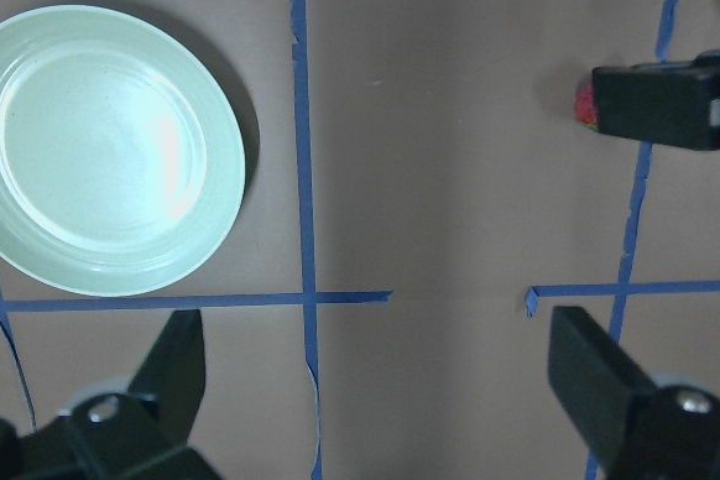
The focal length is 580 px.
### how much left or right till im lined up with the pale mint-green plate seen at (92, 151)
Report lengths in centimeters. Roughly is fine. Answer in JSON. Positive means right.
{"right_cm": -18}

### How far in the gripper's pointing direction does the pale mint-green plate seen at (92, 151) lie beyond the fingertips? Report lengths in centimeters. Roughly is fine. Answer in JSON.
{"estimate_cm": 24}

